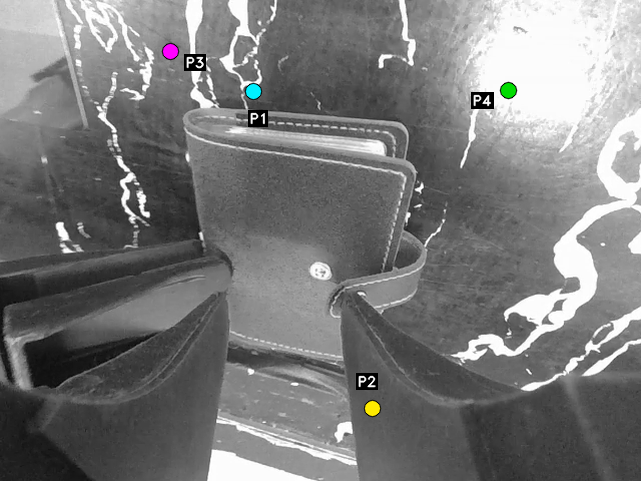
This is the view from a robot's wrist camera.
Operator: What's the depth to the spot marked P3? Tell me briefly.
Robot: Somewhere near 0.139 meters.
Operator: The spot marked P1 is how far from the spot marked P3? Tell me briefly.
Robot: My estimate is 0.030 meters.
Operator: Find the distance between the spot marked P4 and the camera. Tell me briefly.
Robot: Around 0.132 meters.
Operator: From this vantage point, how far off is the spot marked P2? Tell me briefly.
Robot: Somewhere near 0.096 meters.
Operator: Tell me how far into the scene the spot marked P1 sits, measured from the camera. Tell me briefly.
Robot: Maybe 0.144 meters.
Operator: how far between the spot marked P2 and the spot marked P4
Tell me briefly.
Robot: ~0.099 meters
